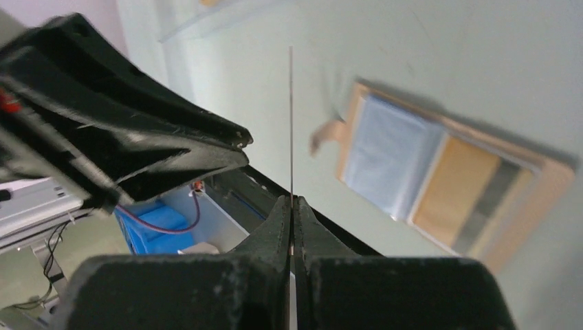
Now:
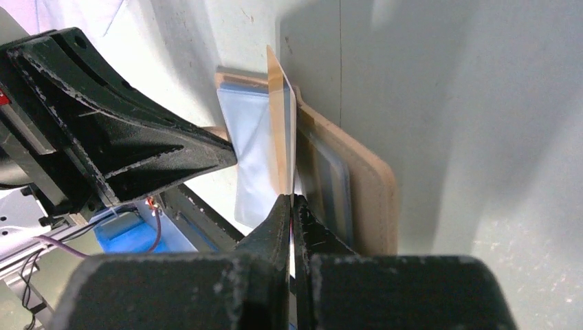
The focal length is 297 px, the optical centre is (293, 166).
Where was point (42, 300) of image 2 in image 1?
[61, 271]
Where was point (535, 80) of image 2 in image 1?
[566, 104]
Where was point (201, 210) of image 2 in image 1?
[263, 187]
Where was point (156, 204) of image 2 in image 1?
[202, 186]
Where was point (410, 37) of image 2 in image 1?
[500, 76]
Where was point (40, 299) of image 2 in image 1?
[59, 269]
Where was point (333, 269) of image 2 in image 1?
on the gripper
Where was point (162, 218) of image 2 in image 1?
[201, 200]
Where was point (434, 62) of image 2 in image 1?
[512, 91]
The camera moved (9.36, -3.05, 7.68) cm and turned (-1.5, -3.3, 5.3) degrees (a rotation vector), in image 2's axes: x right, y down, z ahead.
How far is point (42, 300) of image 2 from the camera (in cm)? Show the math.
Match in image 1: (61, 271)
Lens distortion: small
With the camera's turn undone = (61, 271) rotated by (1.5, 3.3, -5.3) degrees = (99, 277)
Parallax in x = 99 − 42 = 57 px
Pixels from centre = 99 − 293 = -194 px
Depth = (focal length × move right − pixels from centre × move ahead) ÷ parallax = (297 × 9.36 − (-194) × 7.68) ÷ 57 = (2779.92 − (-1489.92)) ÷ 57 = 4269.84 ÷ 57 = 74.9 cm
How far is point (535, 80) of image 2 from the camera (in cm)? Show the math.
Match in image 1: (566, 104)
Lens distortion: small
With the camera's turn undone = (566, 104) rotated by (1.5, 3.3, -5.3) degrees = (594, 65)
Parallax in x = 594 − 535 = 59 px
Pixels from centre = 594 − 293 = 301 px
Depth = (focal length × move right − pixels from centre × move ahead) ÷ parallax = (297 × 9.36 − 301 × 7.68) ÷ 59 = (2779.92 − 2311.68) ÷ 59 = 468.24 ÷ 59 = 7.9 cm
